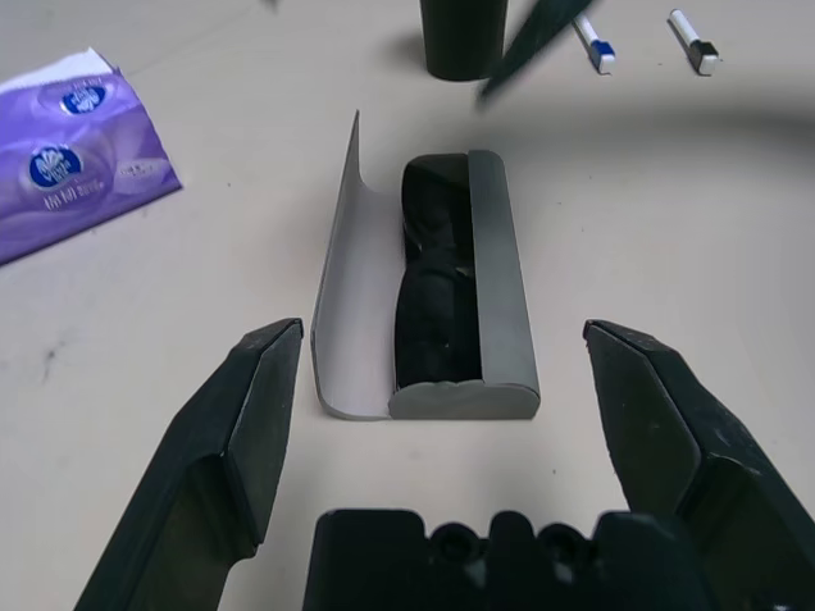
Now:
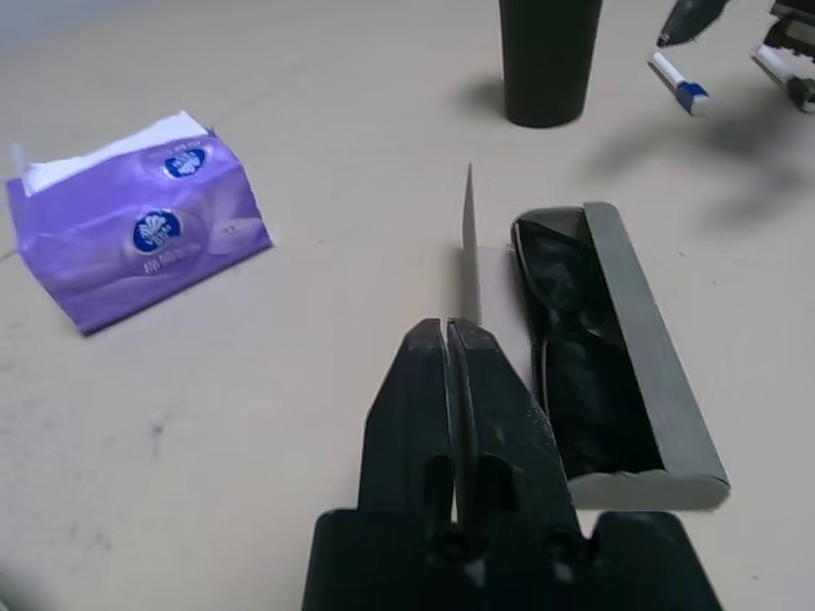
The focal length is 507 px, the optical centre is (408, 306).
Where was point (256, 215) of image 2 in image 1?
[163, 156]
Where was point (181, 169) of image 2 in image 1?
[79, 106]
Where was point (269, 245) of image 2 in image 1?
[178, 186]
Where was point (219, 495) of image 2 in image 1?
[102, 410]
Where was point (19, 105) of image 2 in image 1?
out of view
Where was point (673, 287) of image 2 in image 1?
[544, 231]
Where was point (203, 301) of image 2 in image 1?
[108, 239]
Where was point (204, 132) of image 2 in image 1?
[108, 70]
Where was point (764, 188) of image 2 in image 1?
[646, 144]
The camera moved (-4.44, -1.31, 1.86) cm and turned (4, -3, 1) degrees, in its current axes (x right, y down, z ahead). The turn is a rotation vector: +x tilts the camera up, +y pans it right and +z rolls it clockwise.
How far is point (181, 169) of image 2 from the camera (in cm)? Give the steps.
Same point in image 1: (79, 106)
Lens distortion: small
With the camera's turn undone = (79, 106) rotated by (-4, 3, -1) degrees = (120, 157)
Disparity in x = 120 − 181 = -61 px
Pixels from centre = 120 − 408 = -288 px
Depth = (focal length × move right − pixels from centre × move ahead) ÷ disparity = (507 × (-4.44) − (-288) × 1.86) ÷ (-61) = (-2251.08 − (-535.68)) ÷ (-61) = -1715.4 ÷ (-61) = 28.1 cm
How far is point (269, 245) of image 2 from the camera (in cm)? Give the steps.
Same point in image 1: (178, 186)
Lens distortion: small
With the camera's turn undone = (178, 186) rotated by (-4, 3, -1) degrees = (210, 229)
Disparity in x = 210 − 269 = -59 px
Pixels from centre = 210 − 408 = -198 px
Depth = (focal length × move right − pixels from centre × move ahead) ÷ disparity = (507 × (-4.44) − (-198) × 1.86) ÷ (-59) = (-2251.08 − (-368.28)) ÷ (-59) = -1882.8 ÷ (-59) = 31.9 cm
